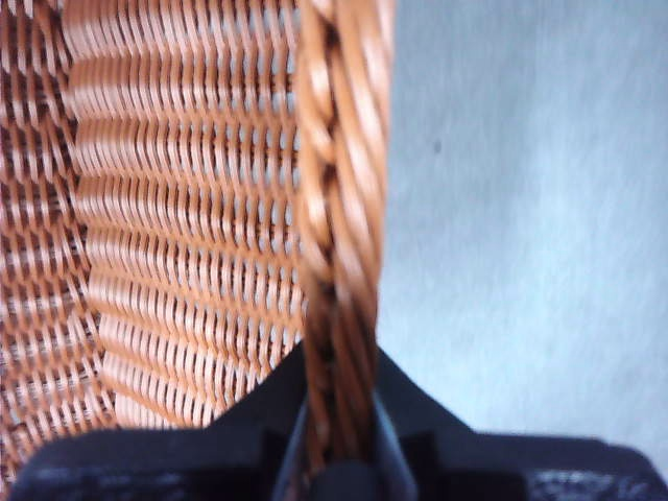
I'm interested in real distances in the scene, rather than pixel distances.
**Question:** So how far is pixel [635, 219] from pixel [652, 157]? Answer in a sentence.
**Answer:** The distance separating pixel [635, 219] and pixel [652, 157] is roughly 4.1 cm.

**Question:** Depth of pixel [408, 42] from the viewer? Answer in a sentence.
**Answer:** The range from the camera to pixel [408, 42] is 31.1 cm.

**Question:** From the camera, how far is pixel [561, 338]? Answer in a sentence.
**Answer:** Pixel [561, 338] lies at roughly 31.8 cm from the camera.

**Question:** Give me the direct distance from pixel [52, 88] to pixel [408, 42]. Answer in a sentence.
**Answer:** As the crow flies, pixel [52, 88] to pixel [408, 42] is 21.0 cm.

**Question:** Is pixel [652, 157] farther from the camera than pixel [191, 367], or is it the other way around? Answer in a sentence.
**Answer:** Comparing pixel [652, 157] with pixel [191, 367], the object at greater depth is pixel [652, 157].

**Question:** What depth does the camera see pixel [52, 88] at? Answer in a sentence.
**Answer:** The camera sees pixel [52, 88] at a depth of 21.4 cm.

